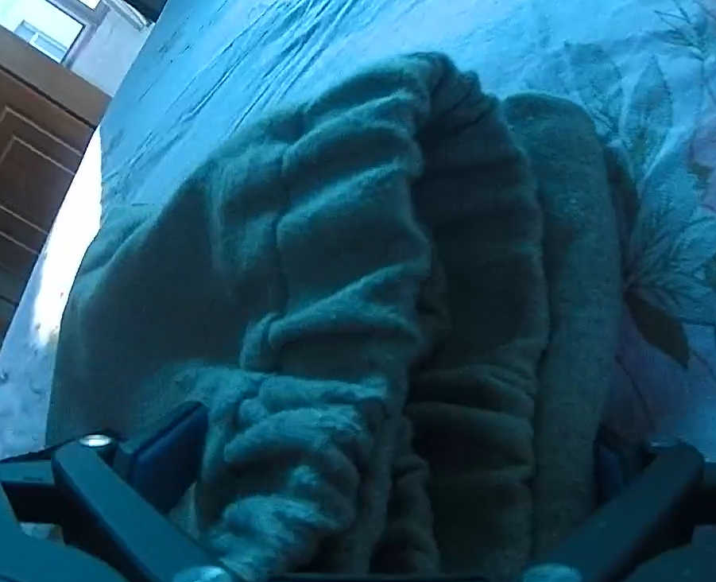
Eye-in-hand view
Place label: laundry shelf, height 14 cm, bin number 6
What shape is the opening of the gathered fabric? A tall, narrow arch
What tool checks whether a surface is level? A spirit level
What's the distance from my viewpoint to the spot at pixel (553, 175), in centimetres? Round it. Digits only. 13
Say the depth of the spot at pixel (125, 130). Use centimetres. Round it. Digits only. 84
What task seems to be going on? A gripper seems to be handling or folding a garment on a bed.
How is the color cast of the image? The image has a strong blue-teal tint.
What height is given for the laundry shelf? The laundry shelf height is given as 14 cm.
